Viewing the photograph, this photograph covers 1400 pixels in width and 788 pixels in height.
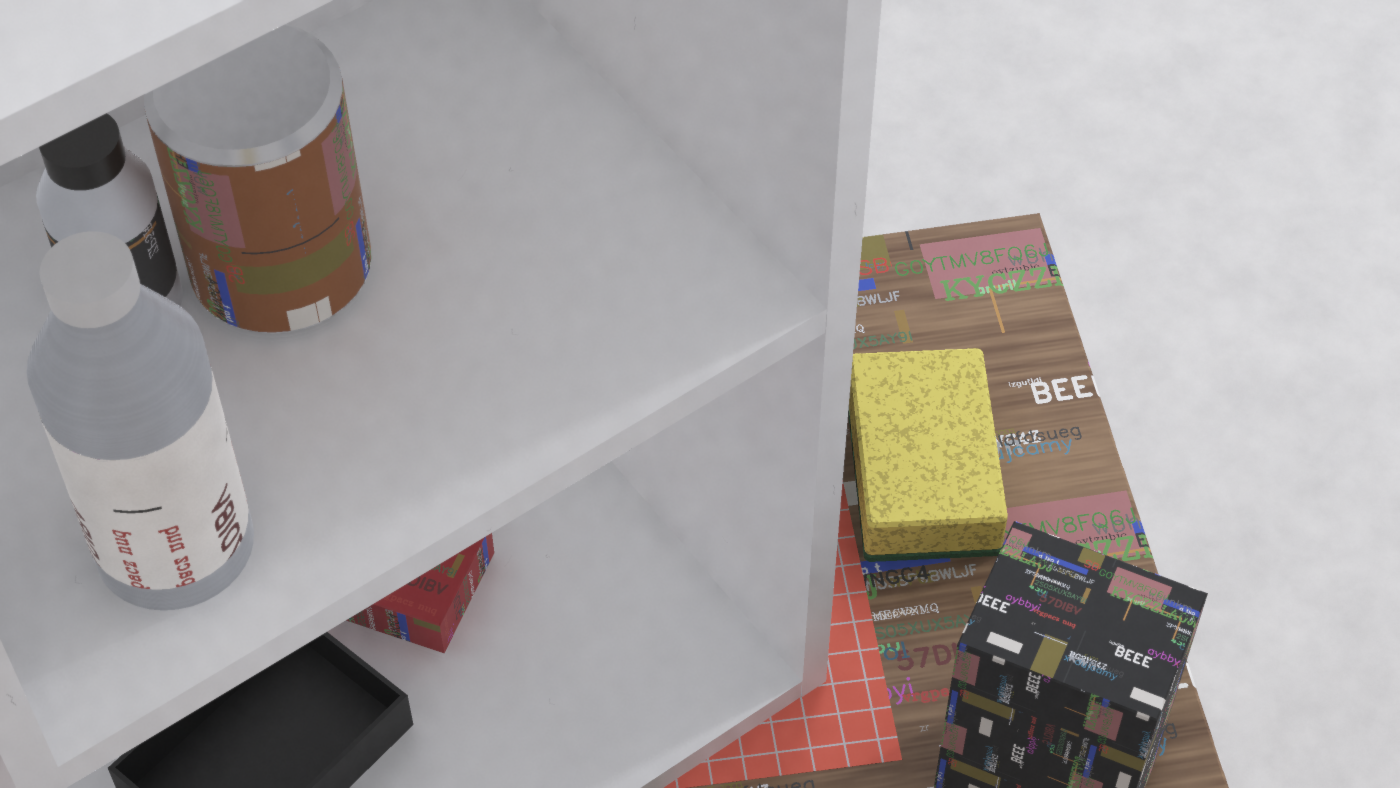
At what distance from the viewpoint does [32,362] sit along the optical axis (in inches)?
33.13

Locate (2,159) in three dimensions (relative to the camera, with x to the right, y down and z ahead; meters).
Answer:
(-0.187, -0.063, 0.669)

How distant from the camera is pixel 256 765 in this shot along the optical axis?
4.021 feet

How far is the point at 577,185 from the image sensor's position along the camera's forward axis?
1047mm

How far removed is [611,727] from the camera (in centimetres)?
124.1

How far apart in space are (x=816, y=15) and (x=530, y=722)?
0.479 meters

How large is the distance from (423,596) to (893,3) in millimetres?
1675

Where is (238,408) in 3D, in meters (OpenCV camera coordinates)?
(-0.181, 0.006, 0.980)

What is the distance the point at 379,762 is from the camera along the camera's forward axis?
4.035 feet

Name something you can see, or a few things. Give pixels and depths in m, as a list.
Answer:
- bottle [137, 429]: 0.835 m
- sponge [925, 456]: 1.312 m

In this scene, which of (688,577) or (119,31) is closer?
(119,31)

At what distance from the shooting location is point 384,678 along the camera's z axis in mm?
1223

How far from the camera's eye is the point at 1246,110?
2703 mm

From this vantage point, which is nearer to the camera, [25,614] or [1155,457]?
[25,614]

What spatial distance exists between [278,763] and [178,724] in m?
0.052

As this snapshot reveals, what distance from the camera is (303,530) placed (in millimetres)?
946

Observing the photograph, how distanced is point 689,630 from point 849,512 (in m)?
0.119

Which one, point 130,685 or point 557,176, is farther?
point 557,176
